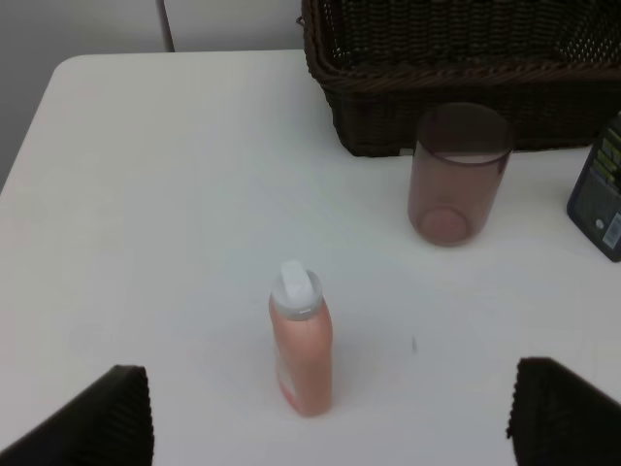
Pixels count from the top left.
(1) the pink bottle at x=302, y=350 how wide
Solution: The true width of the pink bottle at x=302, y=350 is 0.034 m.
